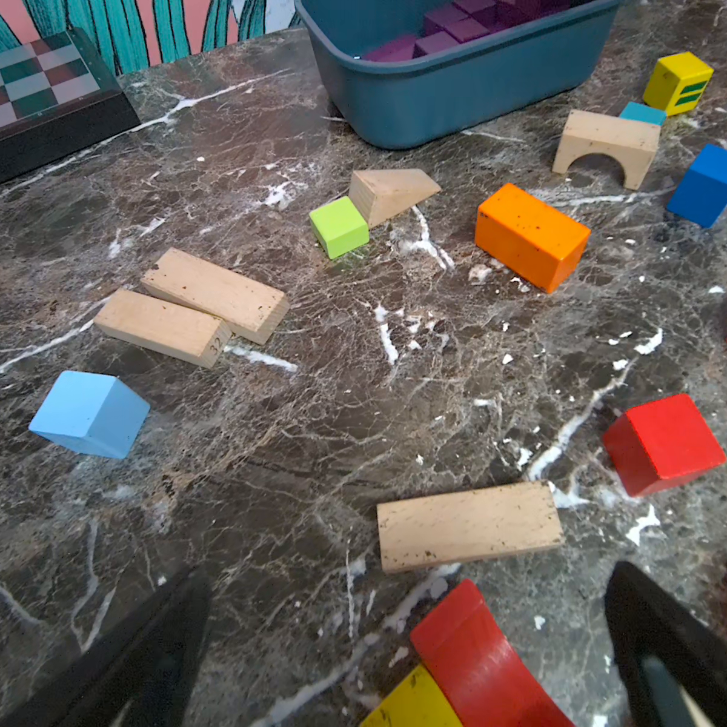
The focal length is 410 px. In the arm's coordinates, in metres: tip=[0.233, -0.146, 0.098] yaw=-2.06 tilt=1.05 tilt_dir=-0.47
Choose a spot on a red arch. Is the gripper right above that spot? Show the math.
Red arch: at (474, 655)
Going straight down, the gripper lands at: (415, 608)
Offset right in the image ≈ 0.021 m
Offset up in the image ≈ -0.015 m
Image right, in the arm's axes = (cos(yaw), sin(yaw)) = (cos(-2.06), sin(-2.06)) = (-0.470, -0.883)
Image up, in the arm's axes = (-sin(yaw), cos(yaw)) = (0.883, -0.470)
Move = offset right * image right + offset up * image up = 0.021 * (-0.470, -0.883) + (-0.015) * (0.883, -0.470) = (-0.023, -0.011) m
Target = tip + move = (0.233, -0.146) + (-0.023, -0.011) = (0.210, -0.157) m
Distance to move = sqrt((-0.023)^2 + (-0.011)^2) = 0.025 m
Lined up (within 0.02 m)? 0.025 >= 0.02, so no
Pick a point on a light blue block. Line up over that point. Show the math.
Light blue block: at (91, 411)
Going straight down, the gripper lands at: (415, 608)
Offset right in the image ≈ -0.146 m
Offset up in the image ≈ 0.073 m
Image right, in the arm's axes = (cos(yaw), sin(yaw)) = (cos(-2.06), sin(-2.06)) = (-0.470, -0.883)
Image up, in the arm's axes = (-sin(yaw), cos(yaw)) = (0.883, -0.470)
Move = offset right * image right + offset up * image up = -0.146 * (-0.470, -0.883) + 0.073 * (0.883, -0.470) = (0.133, 0.095) m
Target = tip + move = (0.233, -0.146) + (0.133, 0.095) = (0.366, -0.051) m
Distance to move = sqrt(0.133^2 + 0.095^2) = 0.163 m
Lined up before moving (within 0.02 m)? 0.163 >= 0.02, so no
